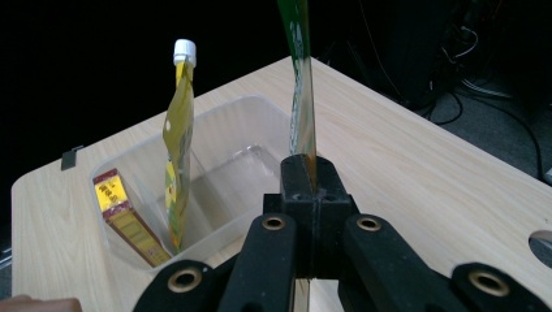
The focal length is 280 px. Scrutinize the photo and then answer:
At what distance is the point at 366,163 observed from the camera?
1.348 ft

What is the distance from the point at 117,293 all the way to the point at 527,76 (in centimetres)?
185.0

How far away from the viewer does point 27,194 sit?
43.5 centimetres

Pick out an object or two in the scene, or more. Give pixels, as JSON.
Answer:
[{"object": "thin bag", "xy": [300, 83]}, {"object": "clear plastic tub", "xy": [227, 139]}]

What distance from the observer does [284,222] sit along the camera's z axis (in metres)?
0.07

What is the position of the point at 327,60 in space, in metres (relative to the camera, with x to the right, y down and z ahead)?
(0.274, -0.509, 1.502)

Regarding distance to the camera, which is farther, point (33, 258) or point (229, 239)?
point (33, 258)

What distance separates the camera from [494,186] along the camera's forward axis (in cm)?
36.2

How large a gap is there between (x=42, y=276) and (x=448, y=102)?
1751 mm

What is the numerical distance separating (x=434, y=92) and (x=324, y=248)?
5.305 ft

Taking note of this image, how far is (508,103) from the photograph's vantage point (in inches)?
57.92

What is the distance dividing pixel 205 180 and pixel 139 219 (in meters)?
0.16

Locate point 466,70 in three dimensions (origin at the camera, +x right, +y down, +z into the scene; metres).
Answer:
(1.035, -0.463, 1.522)

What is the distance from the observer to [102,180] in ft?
0.88

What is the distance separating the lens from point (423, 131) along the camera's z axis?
0.44 m

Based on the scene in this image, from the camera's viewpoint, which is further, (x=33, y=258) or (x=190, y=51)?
(x=33, y=258)

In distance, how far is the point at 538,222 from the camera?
0.32 meters
